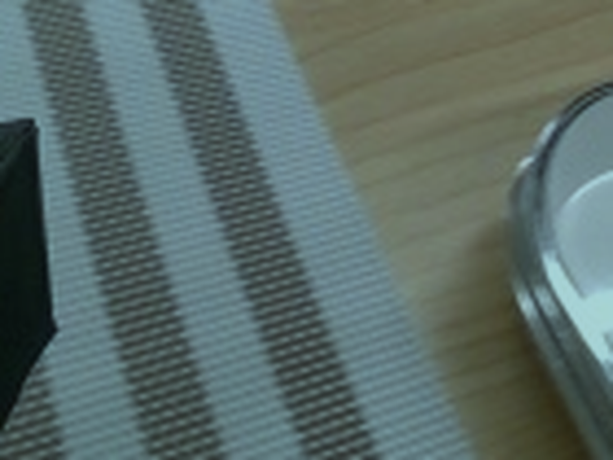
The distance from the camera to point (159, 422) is 150 millimetres.
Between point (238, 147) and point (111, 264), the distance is 32 millimetres.
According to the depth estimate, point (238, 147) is 176 millimetres from the camera.
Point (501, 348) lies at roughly 164 millimetres from the camera.
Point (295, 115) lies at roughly 181 millimetres from the camera.
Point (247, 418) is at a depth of 152 millimetres.
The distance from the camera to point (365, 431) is 153 millimetres.
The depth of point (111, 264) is 161 millimetres.
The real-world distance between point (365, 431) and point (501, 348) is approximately 28 millimetres.
